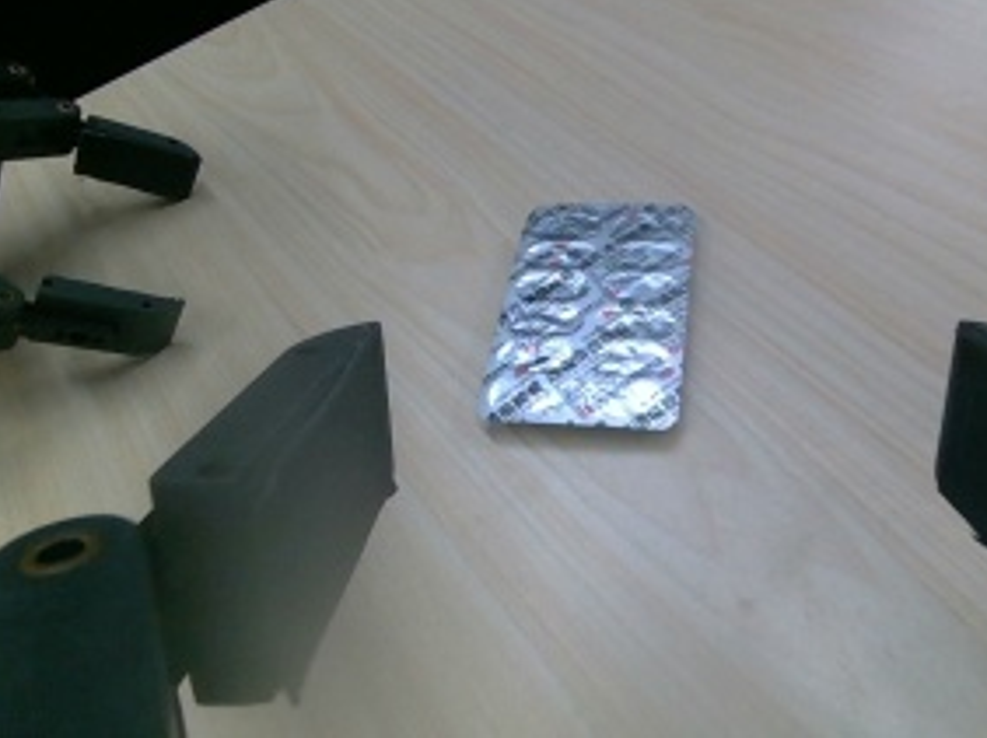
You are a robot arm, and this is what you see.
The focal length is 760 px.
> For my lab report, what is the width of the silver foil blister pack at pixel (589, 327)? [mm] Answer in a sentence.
Measured across, the silver foil blister pack at pixel (589, 327) comes to 55 mm.
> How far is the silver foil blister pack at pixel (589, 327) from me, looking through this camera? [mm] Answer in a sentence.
From where the picture was taken, the silver foil blister pack at pixel (589, 327) is about 226 mm away.
